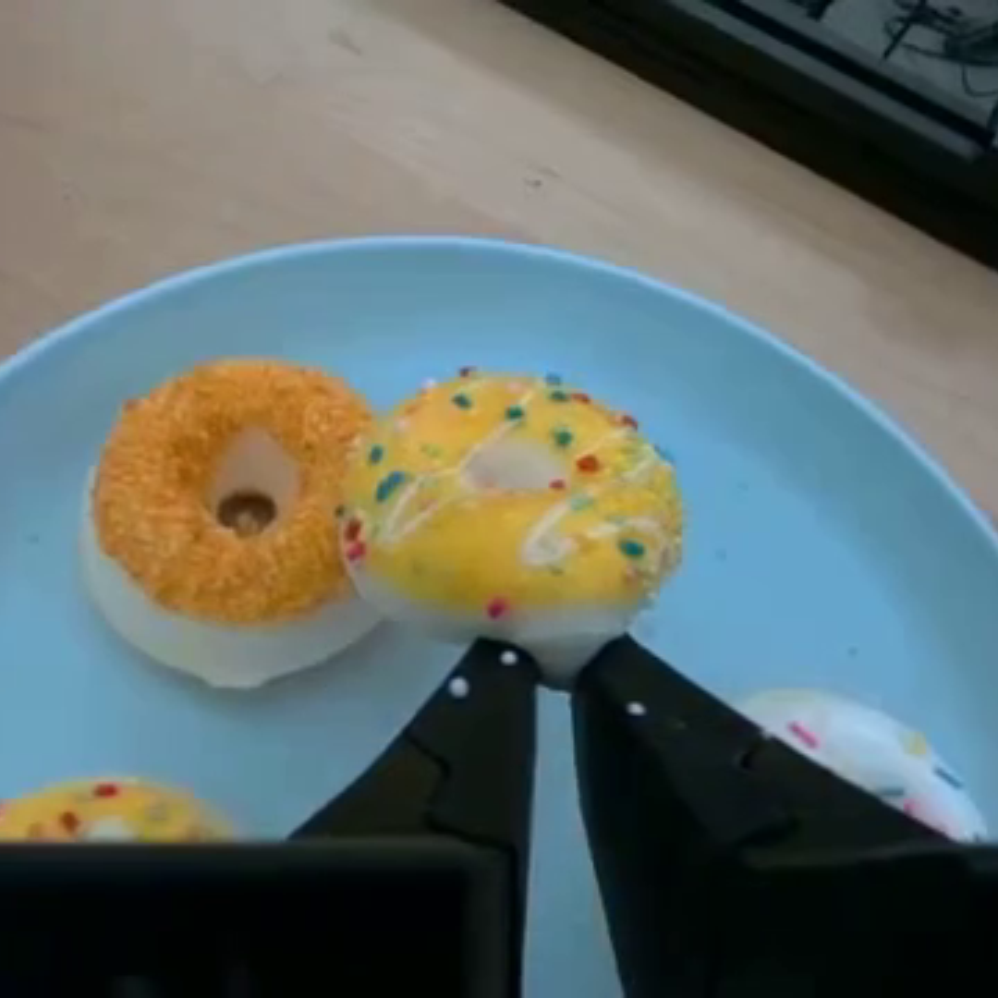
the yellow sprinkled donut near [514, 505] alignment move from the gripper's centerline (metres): left: 0.005, up: 0.021
